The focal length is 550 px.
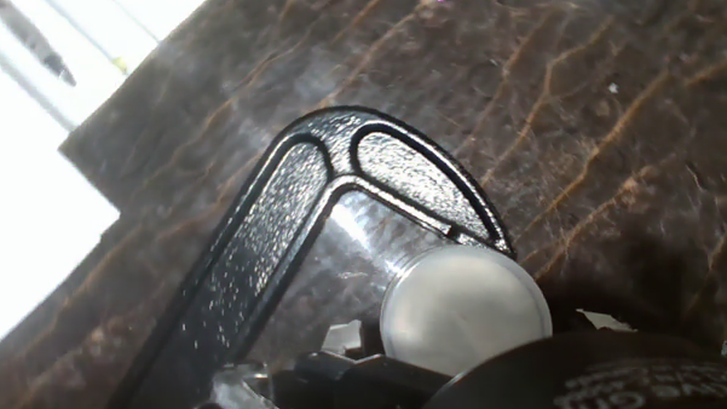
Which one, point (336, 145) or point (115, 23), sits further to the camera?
point (115, 23)

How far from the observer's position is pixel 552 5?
301mm

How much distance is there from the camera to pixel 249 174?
0.299 meters

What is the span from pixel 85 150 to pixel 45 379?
0.125 m

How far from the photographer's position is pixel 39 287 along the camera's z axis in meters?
0.299

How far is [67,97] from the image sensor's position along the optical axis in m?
0.307

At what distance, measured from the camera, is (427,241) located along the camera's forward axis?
294 millimetres

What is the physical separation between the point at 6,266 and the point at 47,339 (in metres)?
0.046

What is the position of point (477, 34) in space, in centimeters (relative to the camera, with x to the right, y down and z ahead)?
(6.2, -9.3, 30.1)

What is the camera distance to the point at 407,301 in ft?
0.733

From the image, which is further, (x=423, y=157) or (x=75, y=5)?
(x=75, y=5)

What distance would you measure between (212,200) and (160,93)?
2.61 inches

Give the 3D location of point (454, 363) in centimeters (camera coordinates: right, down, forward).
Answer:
(3.7, 6.5, 22.3)

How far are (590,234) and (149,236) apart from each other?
0.238m

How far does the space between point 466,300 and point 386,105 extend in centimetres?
12.4

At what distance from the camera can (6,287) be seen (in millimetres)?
300

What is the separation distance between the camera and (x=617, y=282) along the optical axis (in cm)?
29.1

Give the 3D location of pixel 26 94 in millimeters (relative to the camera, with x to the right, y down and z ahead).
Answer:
(-188, -61, 308)

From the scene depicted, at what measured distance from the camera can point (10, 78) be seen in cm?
30.9

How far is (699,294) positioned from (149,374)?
291 mm
